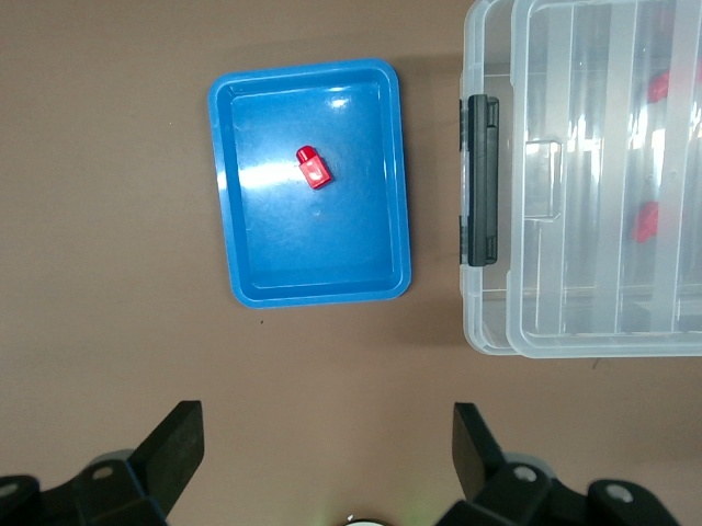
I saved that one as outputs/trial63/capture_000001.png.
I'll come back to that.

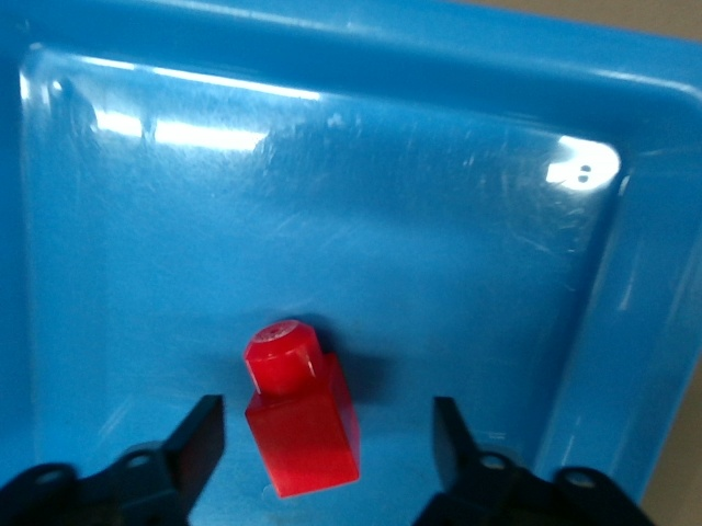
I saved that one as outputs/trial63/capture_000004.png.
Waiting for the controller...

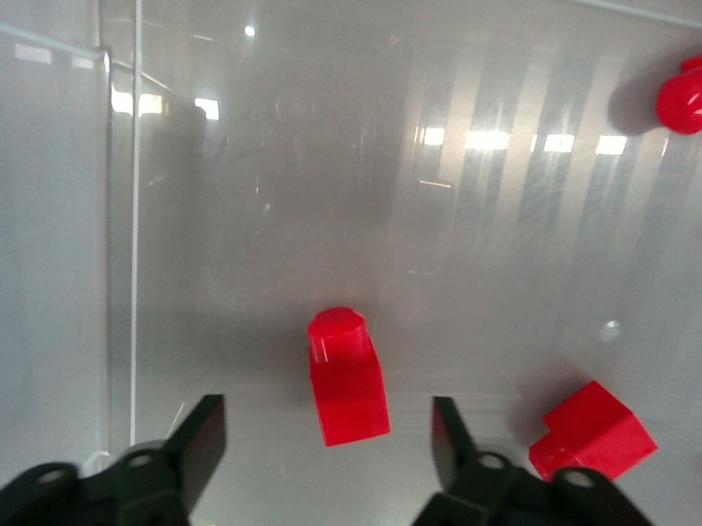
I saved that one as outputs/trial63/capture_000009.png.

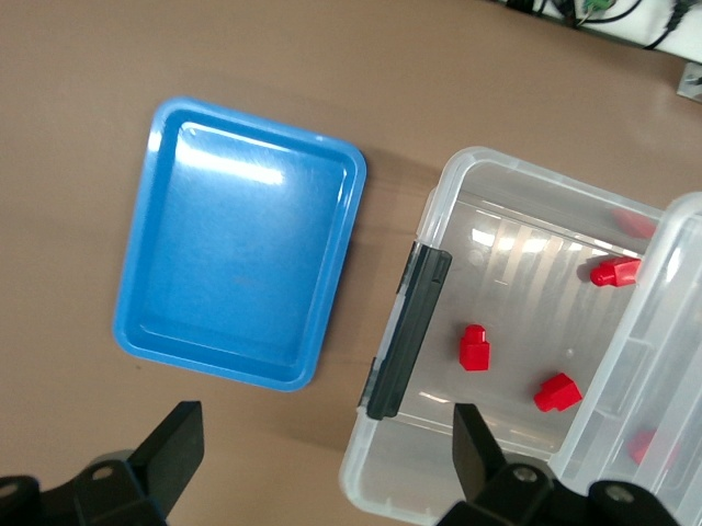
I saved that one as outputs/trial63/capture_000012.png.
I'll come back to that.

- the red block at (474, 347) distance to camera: 55.4 centimetres
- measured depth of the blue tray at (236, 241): 55.6 centimetres
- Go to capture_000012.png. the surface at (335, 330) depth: 58.3 centimetres
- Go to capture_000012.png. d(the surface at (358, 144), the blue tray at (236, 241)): 20.2 centimetres
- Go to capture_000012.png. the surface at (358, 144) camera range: 54.4 centimetres
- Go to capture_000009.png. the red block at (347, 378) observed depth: 18.4 centimetres
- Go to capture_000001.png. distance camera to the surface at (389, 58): 59.4 centimetres
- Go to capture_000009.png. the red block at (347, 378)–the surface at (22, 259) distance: 15.5 centimetres
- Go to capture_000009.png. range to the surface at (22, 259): 18.9 centimetres
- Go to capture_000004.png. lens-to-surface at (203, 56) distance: 13.4 centimetres
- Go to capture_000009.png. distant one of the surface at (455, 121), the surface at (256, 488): the surface at (256, 488)
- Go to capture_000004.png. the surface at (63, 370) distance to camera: 17.3 centimetres
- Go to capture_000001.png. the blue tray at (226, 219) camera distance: 61.6 centimetres
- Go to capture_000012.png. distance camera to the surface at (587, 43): 53.6 centimetres
